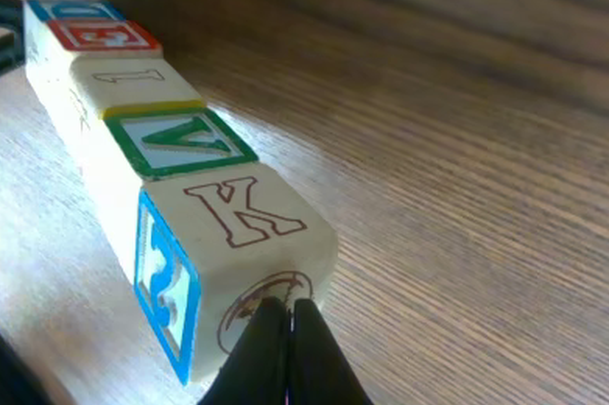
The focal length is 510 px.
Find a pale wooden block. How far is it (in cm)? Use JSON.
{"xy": [234, 239], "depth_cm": 9.4}
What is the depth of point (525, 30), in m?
0.11
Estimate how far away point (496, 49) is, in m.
0.11
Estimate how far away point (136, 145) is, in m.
0.12
